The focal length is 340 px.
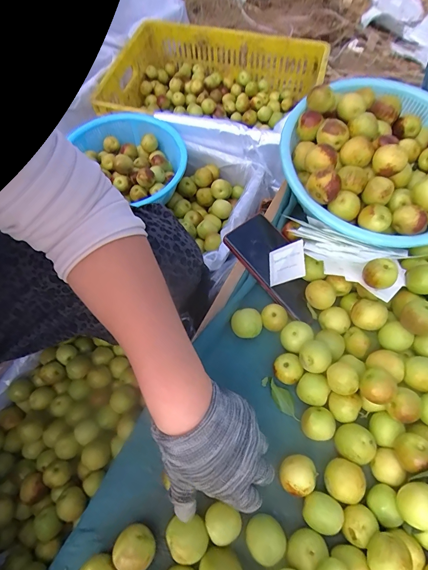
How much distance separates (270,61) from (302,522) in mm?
1024

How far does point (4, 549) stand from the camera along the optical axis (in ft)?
1.55

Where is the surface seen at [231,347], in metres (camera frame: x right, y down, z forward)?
(0.022, 0.079, 0.437)

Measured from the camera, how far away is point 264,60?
0.87 m

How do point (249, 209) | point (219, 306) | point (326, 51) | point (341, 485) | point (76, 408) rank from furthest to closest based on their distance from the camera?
point (326, 51) > point (249, 209) > point (76, 408) > point (219, 306) > point (341, 485)

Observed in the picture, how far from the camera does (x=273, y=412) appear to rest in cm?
40.3

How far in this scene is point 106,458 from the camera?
0.51 m

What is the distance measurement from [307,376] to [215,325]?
0.13 metres

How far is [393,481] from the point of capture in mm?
348

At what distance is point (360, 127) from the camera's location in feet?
1.42

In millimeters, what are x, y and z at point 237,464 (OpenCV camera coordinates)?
(19, 151, 291)

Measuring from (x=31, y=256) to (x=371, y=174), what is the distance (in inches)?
16.92

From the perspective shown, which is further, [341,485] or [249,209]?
[249,209]

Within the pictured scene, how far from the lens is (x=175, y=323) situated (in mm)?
305

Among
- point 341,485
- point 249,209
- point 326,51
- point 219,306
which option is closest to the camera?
point 341,485

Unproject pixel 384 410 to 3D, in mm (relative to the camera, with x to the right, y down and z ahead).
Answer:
(185, 137, 375)

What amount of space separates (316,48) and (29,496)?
1049 mm

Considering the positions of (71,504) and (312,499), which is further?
(71,504)

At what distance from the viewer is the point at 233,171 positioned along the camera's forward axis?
74.7 centimetres

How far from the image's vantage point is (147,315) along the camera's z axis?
0.29 meters

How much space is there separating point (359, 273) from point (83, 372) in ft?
1.46

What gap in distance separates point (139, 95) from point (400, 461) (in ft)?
3.33

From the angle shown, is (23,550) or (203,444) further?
(23,550)
